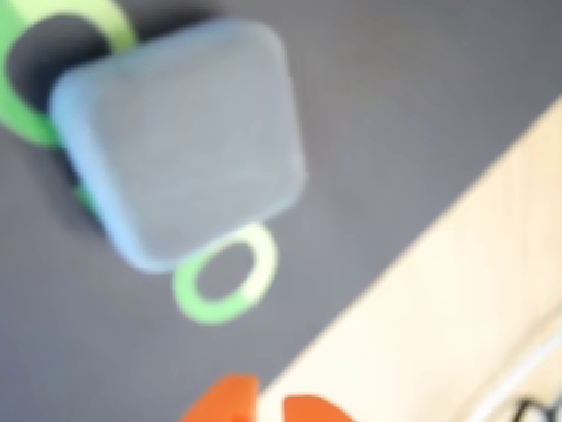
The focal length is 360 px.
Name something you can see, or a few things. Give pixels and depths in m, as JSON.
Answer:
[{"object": "usb", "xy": [184, 139], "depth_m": 0.117}]

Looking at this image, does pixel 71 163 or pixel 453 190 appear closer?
pixel 71 163

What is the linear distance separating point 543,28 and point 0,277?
29.4cm

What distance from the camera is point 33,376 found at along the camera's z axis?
12.8cm

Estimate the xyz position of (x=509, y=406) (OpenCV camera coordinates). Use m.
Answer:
(0.189, 0.164, 0.309)

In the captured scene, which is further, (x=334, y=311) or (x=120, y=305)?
(x=334, y=311)

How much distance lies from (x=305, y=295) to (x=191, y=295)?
62mm

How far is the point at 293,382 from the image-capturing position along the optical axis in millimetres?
196

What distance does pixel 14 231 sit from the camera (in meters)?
0.114

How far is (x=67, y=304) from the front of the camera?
5.05 inches

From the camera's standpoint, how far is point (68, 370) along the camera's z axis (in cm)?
13.4

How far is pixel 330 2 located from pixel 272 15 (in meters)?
0.027

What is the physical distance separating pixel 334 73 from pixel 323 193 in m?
0.052

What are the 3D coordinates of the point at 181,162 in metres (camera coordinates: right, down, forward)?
(-0.033, -0.016, 0.118)

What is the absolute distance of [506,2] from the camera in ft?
0.681

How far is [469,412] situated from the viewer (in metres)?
0.298

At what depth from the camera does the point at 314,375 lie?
0.203 m

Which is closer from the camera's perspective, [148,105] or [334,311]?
[148,105]
